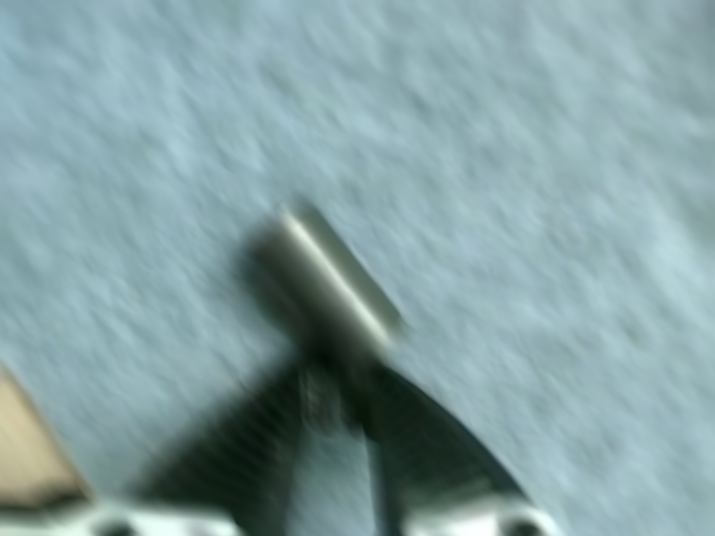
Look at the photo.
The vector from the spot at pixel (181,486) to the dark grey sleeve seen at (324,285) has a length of 4 cm.
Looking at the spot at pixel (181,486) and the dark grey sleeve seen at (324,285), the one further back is the dark grey sleeve seen at (324,285).
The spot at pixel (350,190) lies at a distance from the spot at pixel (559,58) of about 5 cm.
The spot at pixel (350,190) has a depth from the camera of 11 cm.
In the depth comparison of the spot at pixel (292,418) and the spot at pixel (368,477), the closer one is the spot at pixel (292,418).
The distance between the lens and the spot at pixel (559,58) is 11 cm.
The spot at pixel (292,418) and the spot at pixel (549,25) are 10 cm apart.
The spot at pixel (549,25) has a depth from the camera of 10 cm.
